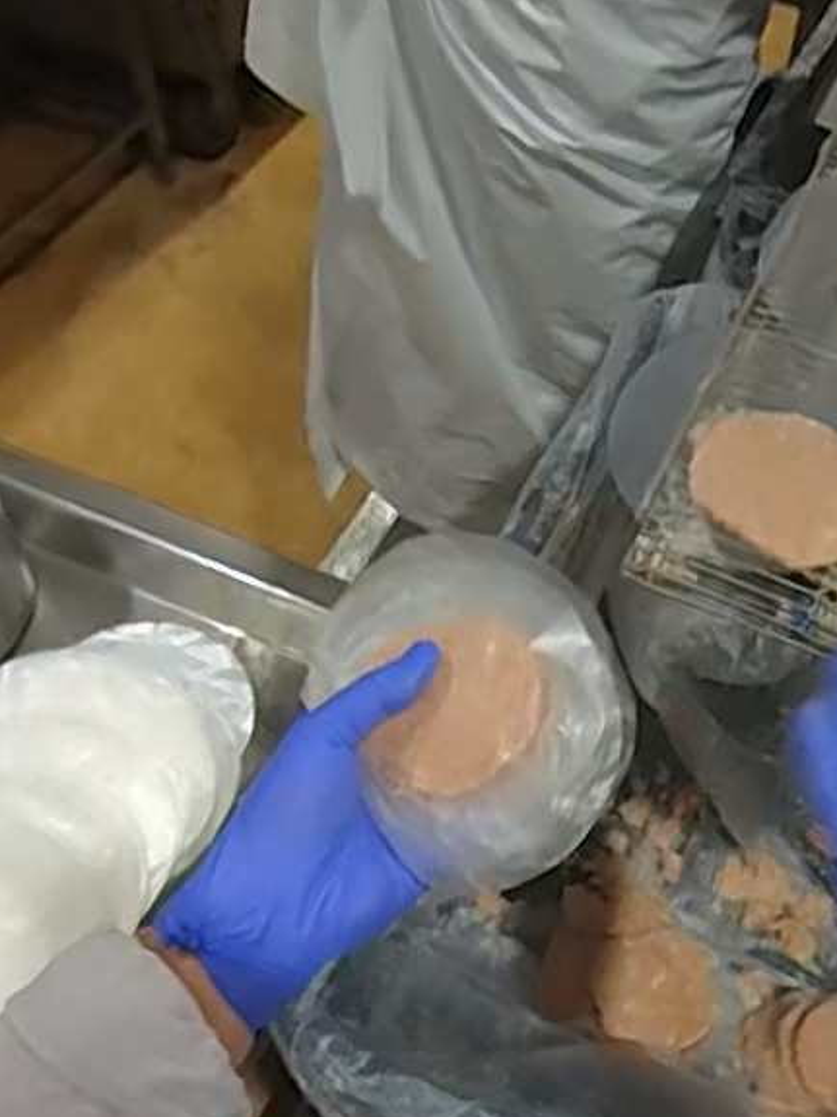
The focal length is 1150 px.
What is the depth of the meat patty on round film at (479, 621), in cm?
44.7
